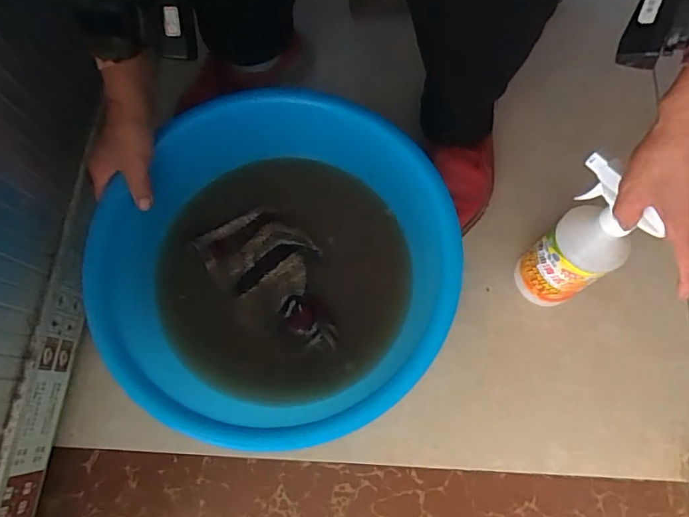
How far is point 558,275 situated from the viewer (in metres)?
0.509

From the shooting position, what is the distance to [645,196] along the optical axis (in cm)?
37.8

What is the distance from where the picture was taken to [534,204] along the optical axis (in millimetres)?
625

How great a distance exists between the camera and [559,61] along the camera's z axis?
28.11 inches

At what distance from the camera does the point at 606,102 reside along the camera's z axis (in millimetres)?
676

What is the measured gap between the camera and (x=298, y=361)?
0.553 m

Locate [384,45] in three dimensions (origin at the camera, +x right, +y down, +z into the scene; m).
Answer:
(0.060, -0.322, 0.732)

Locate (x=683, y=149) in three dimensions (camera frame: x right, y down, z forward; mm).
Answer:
(248, -80, 352)

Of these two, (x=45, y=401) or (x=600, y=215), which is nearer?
(x=600, y=215)

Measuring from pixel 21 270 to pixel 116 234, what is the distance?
91mm

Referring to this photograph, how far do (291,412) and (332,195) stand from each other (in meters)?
0.267

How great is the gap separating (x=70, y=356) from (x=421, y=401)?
0.408 metres

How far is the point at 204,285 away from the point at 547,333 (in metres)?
0.419

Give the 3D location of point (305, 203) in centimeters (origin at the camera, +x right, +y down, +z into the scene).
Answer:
(-4.8, -6.9, 60.3)

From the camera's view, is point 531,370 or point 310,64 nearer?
point 531,370

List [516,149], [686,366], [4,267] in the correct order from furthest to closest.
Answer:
1. [516,149]
2. [686,366]
3. [4,267]

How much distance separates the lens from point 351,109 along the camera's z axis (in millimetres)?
529

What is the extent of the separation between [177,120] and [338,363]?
1.058 ft

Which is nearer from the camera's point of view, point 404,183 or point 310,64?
point 404,183

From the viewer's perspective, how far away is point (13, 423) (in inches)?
18.69

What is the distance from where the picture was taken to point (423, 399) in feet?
1.843

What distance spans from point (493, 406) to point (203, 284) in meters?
0.369

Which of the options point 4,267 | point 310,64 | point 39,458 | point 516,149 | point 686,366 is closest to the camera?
point 4,267
